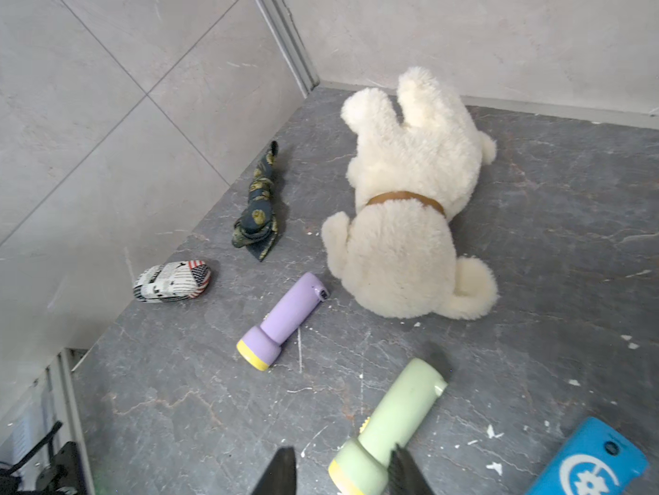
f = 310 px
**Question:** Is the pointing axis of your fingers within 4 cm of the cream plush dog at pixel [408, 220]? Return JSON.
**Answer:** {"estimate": false}

